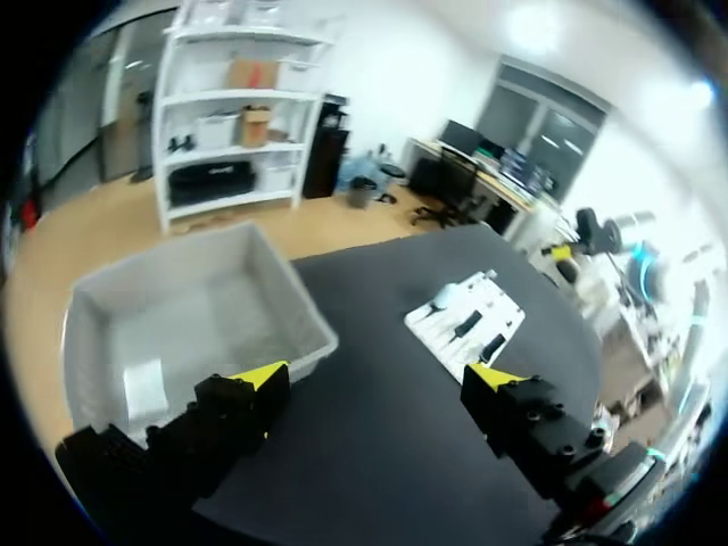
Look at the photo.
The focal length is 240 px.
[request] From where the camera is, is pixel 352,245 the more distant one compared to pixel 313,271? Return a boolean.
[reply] True
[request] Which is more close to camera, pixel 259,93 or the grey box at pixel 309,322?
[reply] The grey box at pixel 309,322
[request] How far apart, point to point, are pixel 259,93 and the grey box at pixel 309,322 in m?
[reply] Around 1.672 metres
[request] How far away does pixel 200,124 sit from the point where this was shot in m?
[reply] Around 1.003 metres
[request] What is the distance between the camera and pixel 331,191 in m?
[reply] Around 2.195 metres
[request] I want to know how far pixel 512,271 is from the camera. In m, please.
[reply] Around 0.649 metres
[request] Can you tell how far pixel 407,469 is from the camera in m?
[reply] Around 0.204 metres
